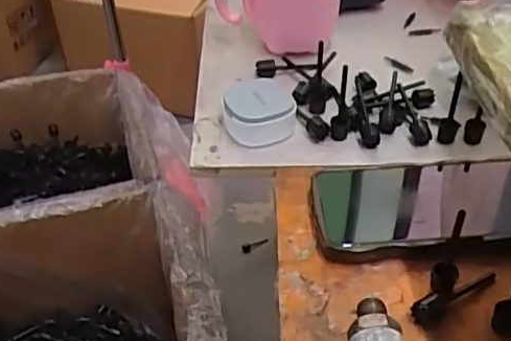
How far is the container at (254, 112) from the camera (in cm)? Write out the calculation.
Opposite edges: (221, 112), (295, 112)
Actual size ≈ 5.9 cm
Size in the image = 295 - 221 = 74 px
Focal length ≈ 620 px
Depth = focal length × actual size / size in the image = 620 × 5.9 / 74 = 49.4 cm
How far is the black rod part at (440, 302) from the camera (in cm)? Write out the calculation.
Opposite edges: (416, 323), (494, 273)
Actual size ≈ 5.5 cm
Size in the image = √((494 - 416)² + (323 - 273)²) = 93 px
Depth = focal length × actual size / size in the image = 620 × 5.5 / 93 = 36.7 cm
